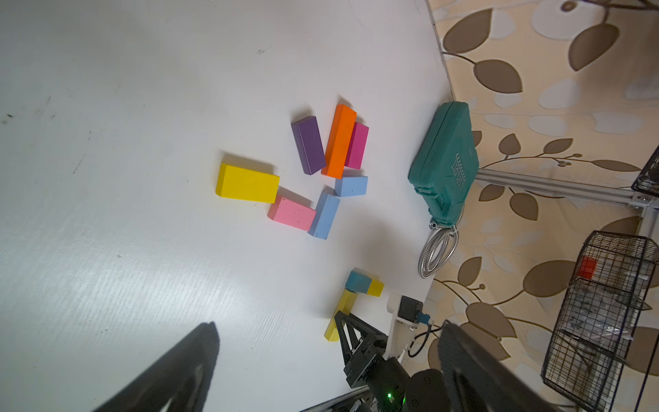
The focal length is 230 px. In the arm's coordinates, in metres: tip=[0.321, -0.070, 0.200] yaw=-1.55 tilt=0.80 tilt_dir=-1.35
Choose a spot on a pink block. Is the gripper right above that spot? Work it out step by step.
Pink block: at (287, 212)
Going straight down, the gripper lands at: (191, 216)
Gap right in the image ~ 0.096 m
Gap up in the image ~ -0.017 m
Image right, in the arm's axes = (cos(yaw), sin(yaw)) = (cos(-1.55), sin(-1.55)) = (0.021, -1.000)
Image up, in the arm's axes = (-sin(yaw), cos(yaw)) = (1.000, 0.021)
Move = gap right * image right + gap up * image up = 0.096 * (0.021, -1.000) + (-0.017) * (1.000, 0.021) = (-0.015, -0.096) m
Goal = tip + move = (0.321, -0.070) + (-0.015, -0.096) = (0.306, -0.166) m
Distance to move = sqrt((-0.015)**2 + (-0.096)**2) = 0.097 m
Lined up (within 0.02 m)? 0.097 >= 0.02, so no
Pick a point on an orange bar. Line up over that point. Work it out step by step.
Orange bar: at (344, 115)
Going straight down, the gripper lands at: (191, 216)
Gap right in the image ~ 0.189 m
Gap up in the image ~ 0.087 m
Image right, in the arm's axes = (cos(yaw), sin(yaw)) = (cos(-1.55), sin(-1.55)) = (0.021, -1.000)
Image up, in the arm's axes = (-sin(yaw), cos(yaw)) = (1.000, 0.021)
Move = gap right * image right + gap up * image up = 0.189 * (0.021, -1.000) + 0.087 * (1.000, 0.021) = (0.091, -0.187) m
Goal = tip + move = (0.321, -0.070) + (0.091, -0.187) = (0.412, -0.257) m
Distance to move = sqrt(0.091**2 + (-0.187)**2) = 0.208 m
Already lined up (within 0.02 m)? 0.208 >= 0.02, so no
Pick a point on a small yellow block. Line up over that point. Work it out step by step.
Small yellow block: at (241, 183)
Going straight down, the gripper lands at: (191, 216)
Gap right in the image ~ 0.045 m
Gap up in the image ~ 0.025 m
Image right, in the arm's axes = (cos(yaw), sin(yaw)) = (cos(-1.55), sin(-1.55)) = (0.021, -1.000)
Image up, in the arm's axes = (-sin(yaw), cos(yaw)) = (1.000, 0.021)
Move = gap right * image right + gap up * image up = 0.045 * (0.021, -1.000) + 0.025 * (1.000, 0.021) = (0.026, -0.044) m
Goal = tip + move = (0.321, -0.070) + (0.026, -0.044) = (0.347, -0.114) m
Distance to move = sqrt(0.026**2 + (-0.044)**2) = 0.051 m
Already lined up (within 0.02 m)? 0.051 >= 0.02, so no
